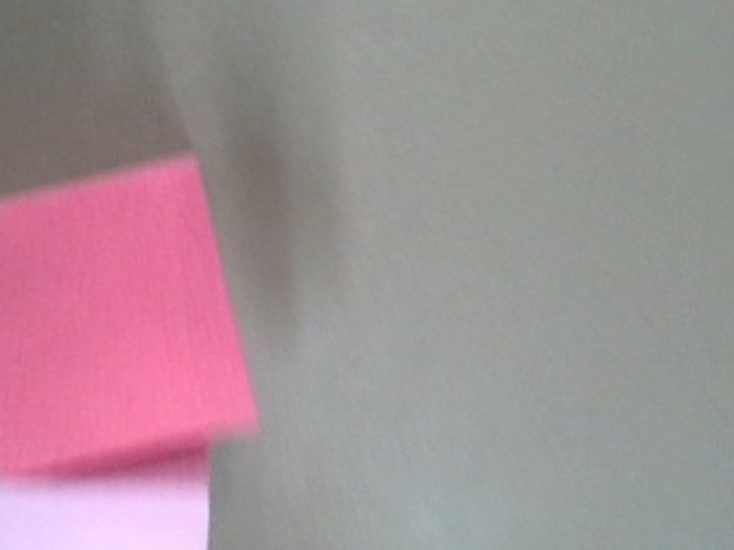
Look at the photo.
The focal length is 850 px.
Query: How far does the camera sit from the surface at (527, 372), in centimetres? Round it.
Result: 26 centimetres
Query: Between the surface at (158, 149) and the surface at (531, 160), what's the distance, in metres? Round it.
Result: 0.10 metres
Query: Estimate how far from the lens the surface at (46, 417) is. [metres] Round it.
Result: 0.17 metres
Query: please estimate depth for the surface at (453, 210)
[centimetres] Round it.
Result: 25 centimetres
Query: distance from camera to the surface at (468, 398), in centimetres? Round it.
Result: 26 centimetres
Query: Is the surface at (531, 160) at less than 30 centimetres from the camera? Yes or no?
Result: Yes
